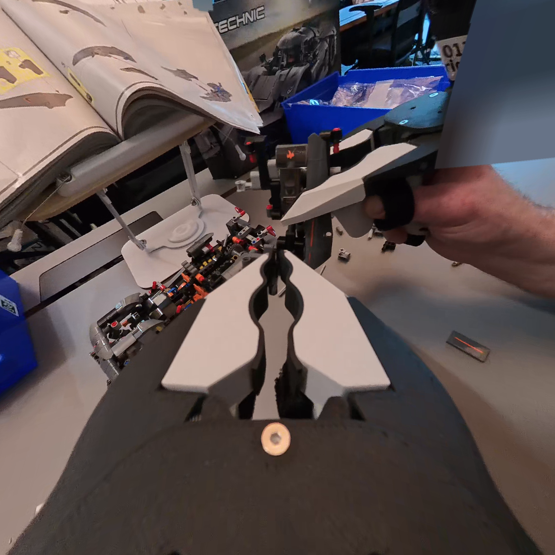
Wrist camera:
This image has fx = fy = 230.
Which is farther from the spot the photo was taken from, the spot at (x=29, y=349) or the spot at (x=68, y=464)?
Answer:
the spot at (x=29, y=349)
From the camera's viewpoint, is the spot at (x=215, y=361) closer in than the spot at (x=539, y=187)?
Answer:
yes
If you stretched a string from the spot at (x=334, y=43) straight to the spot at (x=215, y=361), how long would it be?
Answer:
756mm
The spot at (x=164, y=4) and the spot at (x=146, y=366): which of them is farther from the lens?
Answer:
the spot at (x=164, y=4)
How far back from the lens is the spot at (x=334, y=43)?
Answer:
543mm
